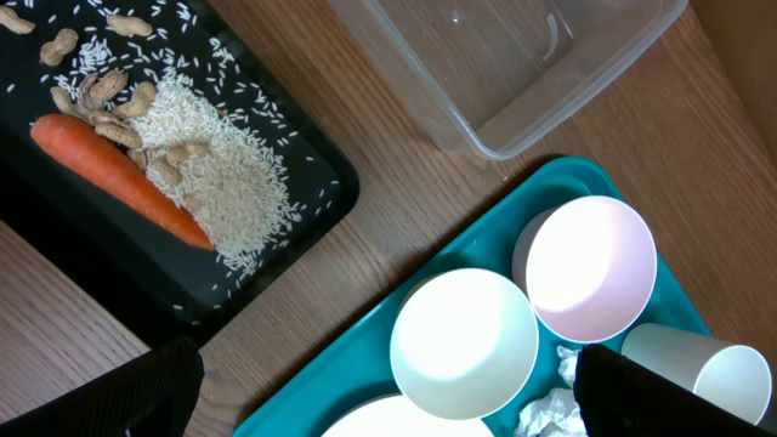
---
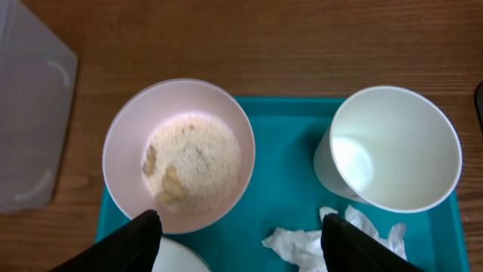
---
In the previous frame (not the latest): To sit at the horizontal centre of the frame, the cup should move left.
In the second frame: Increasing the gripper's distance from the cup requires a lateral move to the left.
